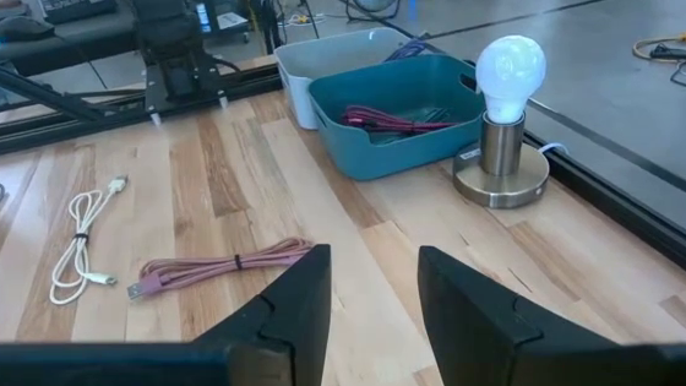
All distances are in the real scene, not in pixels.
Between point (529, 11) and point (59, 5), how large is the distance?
3808 mm

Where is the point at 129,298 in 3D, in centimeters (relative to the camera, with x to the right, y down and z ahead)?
(-19.0, 9.4, 35.1)

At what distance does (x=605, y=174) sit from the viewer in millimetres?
1820

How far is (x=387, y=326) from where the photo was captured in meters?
0.31

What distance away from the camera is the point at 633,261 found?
0.34 m

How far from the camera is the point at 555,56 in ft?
9.42

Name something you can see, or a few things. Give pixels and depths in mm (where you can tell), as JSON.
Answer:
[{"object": "white bulb", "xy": [506, 87], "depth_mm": 348}, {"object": "teal bin", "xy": [398, 112]}]

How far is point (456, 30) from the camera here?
3.40 m

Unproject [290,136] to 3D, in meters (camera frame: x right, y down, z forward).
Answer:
(-0.072, -0.077, 0.549)

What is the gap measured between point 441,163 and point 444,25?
11.295ft

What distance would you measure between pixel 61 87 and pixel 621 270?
0.95 metres

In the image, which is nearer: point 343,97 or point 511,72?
point 511,72

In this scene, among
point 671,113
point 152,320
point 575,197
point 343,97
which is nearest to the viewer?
point 152,320

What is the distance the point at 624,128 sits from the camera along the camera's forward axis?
2105 millimetres

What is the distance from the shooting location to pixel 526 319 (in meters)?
0.07

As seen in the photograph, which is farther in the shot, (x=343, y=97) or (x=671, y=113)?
(x=671, y=113)

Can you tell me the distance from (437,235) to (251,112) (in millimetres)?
369

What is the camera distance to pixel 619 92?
240.0cm
